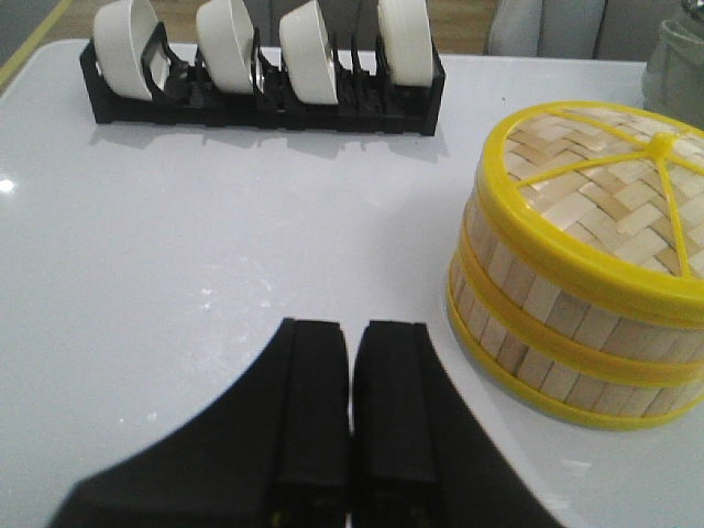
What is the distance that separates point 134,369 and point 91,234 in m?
0.163

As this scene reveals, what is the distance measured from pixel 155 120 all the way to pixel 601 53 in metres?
0.798

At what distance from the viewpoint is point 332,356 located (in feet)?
0.330

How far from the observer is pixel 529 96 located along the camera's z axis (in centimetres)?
77.2

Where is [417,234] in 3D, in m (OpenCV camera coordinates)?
(0.064, -0.005, 0.535)

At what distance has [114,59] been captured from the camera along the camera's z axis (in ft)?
1.951

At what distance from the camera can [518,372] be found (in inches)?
15.61

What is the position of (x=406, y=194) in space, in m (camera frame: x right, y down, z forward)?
(0.058, -0.049, 0.583)

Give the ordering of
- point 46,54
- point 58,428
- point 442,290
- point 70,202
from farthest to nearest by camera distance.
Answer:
point 46,54 > point 70,202 > point 442,290 > point 58,428

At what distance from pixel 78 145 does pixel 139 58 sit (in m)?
0.117

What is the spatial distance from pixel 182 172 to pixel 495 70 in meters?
0.502

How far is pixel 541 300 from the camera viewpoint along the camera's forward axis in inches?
13.80

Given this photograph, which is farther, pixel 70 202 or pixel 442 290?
pixel 70 202

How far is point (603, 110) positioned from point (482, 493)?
435 millimetres

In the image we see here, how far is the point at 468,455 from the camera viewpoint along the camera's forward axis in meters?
0.078

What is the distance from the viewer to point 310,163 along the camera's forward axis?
61.2 centimetres

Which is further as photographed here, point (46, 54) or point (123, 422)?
point (46, 54)

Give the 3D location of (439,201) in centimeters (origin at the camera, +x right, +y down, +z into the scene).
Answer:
(9.3, -4.0, 57.8)

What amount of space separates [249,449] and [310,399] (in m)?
0.017

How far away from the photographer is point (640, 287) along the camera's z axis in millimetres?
304

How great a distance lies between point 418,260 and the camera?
20.02 inches

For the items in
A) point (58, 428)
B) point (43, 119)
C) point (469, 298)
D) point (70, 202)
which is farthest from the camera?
point (43, 119)

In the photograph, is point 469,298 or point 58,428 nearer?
point 58,428
